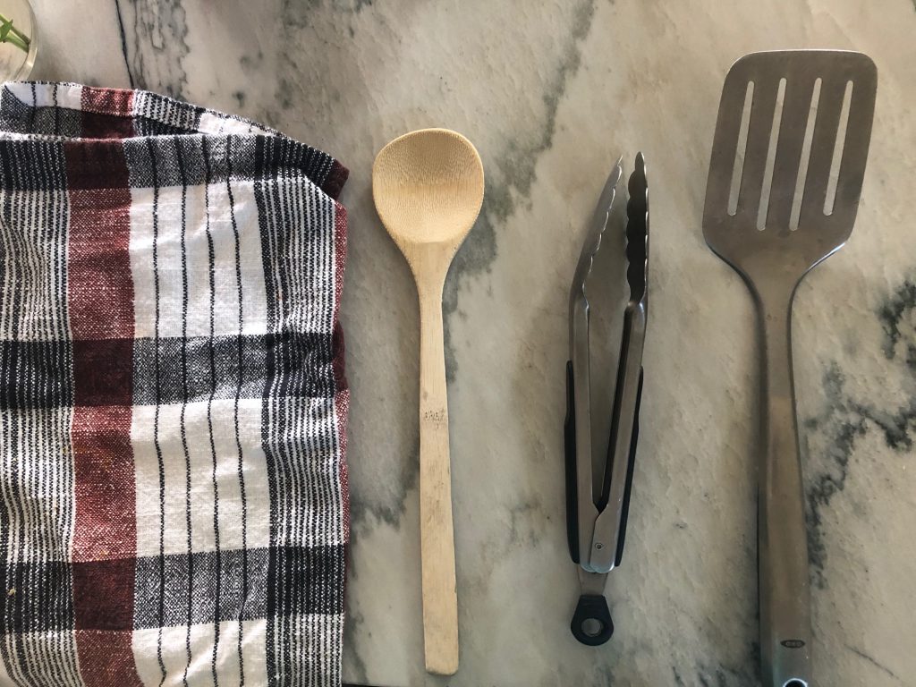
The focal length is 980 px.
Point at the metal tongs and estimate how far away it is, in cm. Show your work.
Location: (623, 431)
Edge pixels: (587, 640), (639, 156)
Size in pixels = sqrt((639 - 587)^2 + (640 - 156)^2) = 487 px
True size ≈ 24.9 cm
Distance from the camera = focal length * true size / size in pixels = 980 * 24.9 / 487 = 50.1 cm
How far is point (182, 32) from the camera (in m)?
0.55
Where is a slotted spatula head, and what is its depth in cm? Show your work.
Location: (789, 158)
Edge pixels: (752, 284), (819, 50)
Size in pixels = sqrt((819 - 752)^2 + (284 - 50)^2) = 243 px
True size ≈ 12.8 cm
Distance from the camera = focal length * true size / size in pixels = 980 * 12.8 / 243 = 51.6 cm
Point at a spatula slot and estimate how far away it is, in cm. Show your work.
Location: (805, 156)
Edge pixels: (793, 229), (818, 77)
Size in pixels = sqrt((818 - 793)^2 + (229 - 77)^2) = 154 px
True size ≈ 8.1 cm
Distance from the camera = focal length * true size / size in pixels = 980 * 8.1 / 154 = 51.5 cm
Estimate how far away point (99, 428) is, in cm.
50.9
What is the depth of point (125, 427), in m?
0.51
